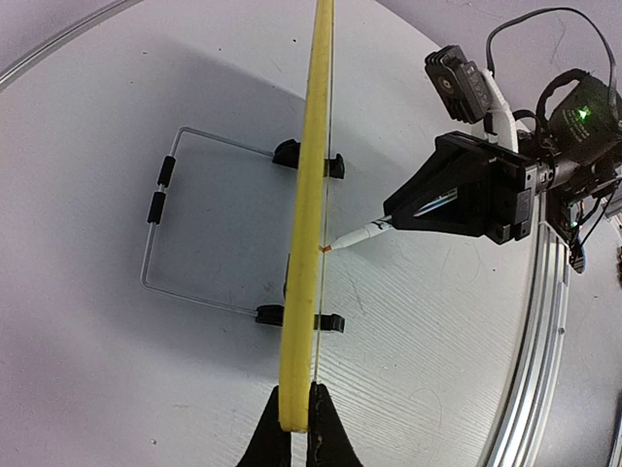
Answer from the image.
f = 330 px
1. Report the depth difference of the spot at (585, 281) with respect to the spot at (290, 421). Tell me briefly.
By about 40.1 cm.
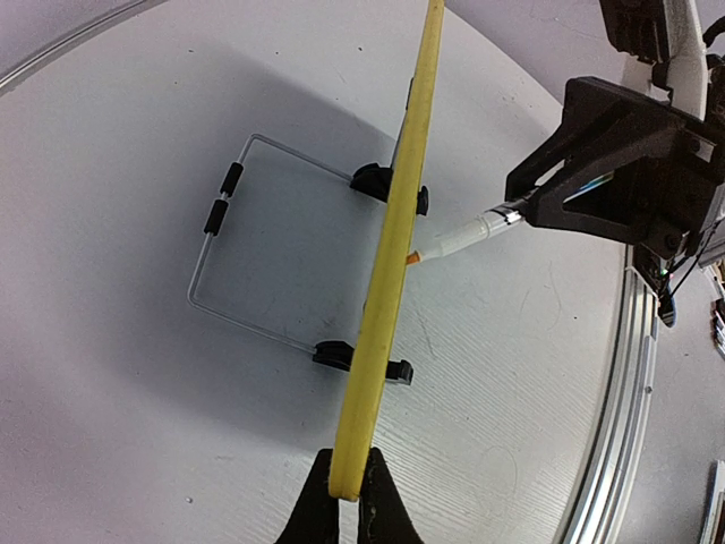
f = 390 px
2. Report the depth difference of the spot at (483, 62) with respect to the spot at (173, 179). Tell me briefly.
By about 26.2 cm.
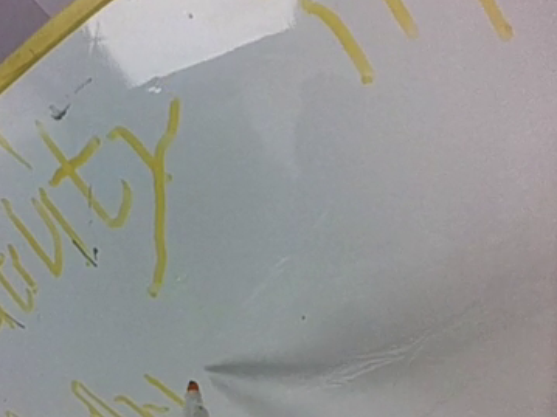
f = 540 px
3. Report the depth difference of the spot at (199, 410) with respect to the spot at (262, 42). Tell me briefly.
By about 2.1 cm.
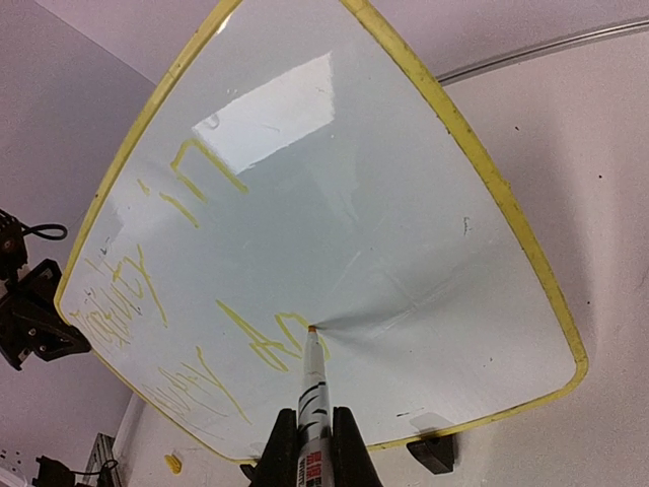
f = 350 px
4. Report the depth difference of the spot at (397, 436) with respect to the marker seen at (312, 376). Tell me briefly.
By about 6.1 cm.
